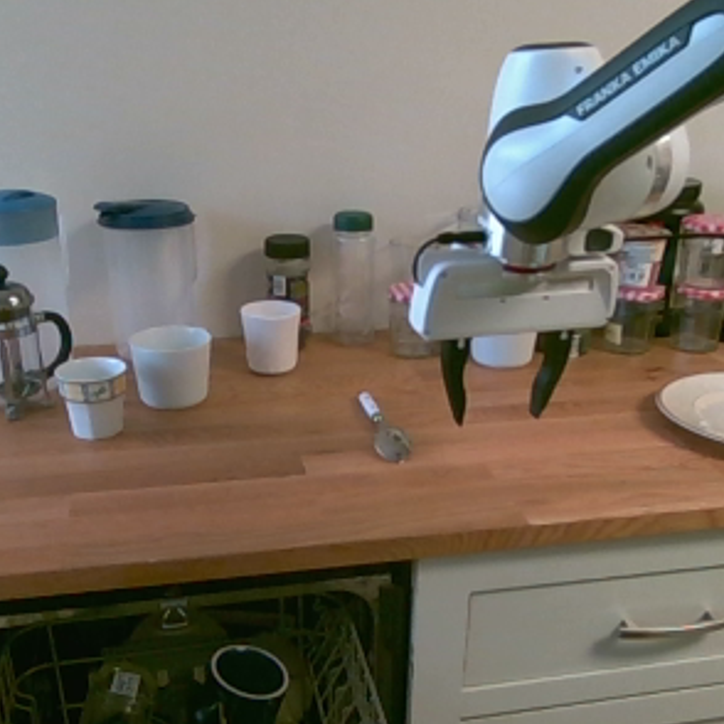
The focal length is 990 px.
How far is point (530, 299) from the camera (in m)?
0.916
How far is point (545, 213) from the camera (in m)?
0.718
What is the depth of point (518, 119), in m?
0.721
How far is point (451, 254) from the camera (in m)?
0.890
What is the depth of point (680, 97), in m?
0.629
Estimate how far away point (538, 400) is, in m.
0.988
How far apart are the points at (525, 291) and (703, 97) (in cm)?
30.4
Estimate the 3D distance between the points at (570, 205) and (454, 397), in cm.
28.3
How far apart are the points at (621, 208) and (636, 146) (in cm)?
9.7
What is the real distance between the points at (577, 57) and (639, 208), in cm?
13.3
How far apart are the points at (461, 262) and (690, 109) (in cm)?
27.7
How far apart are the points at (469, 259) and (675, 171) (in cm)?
18.9
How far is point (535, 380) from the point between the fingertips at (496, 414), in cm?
5.2
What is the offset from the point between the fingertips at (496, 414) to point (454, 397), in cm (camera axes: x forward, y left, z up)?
-3.6, 4.7, 1.5
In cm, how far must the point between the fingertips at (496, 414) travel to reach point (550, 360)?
7.7
